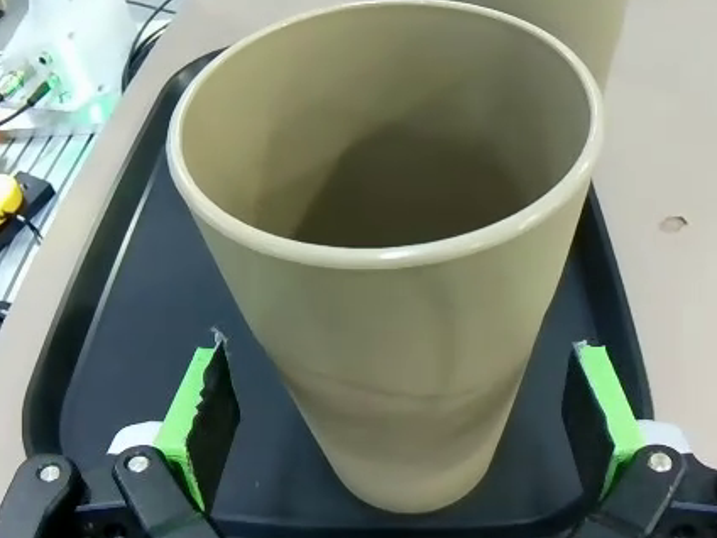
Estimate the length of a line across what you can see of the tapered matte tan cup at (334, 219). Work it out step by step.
Real span ≈ 7.7 cm
Edges: (169, 158), (548, 300)
Span in the image = √((548 − 169)² + (300 − 158)²) = 405 px
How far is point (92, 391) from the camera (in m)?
0.247
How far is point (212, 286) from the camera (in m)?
0.290
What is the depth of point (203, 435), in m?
0.110
